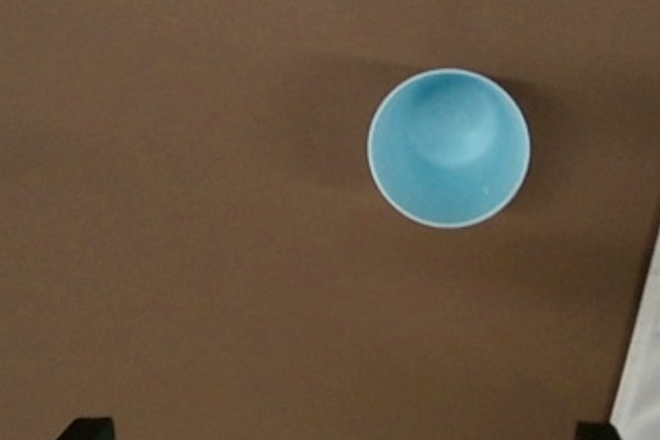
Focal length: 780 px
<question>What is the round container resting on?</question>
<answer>A brown surface</answer>
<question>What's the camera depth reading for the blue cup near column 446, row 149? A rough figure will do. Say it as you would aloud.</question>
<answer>Forty-four centimetres.</answer>
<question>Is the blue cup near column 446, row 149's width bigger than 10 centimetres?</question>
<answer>No.</answer>
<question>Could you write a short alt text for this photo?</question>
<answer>A round, light blue cup with a pale rim sits on a plain brown surface, seen from above.</answer>
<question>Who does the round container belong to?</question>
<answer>I can't tell from the photo who owns it.</answer>
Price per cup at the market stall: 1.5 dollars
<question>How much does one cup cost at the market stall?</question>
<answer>1.5 dollars</answer>
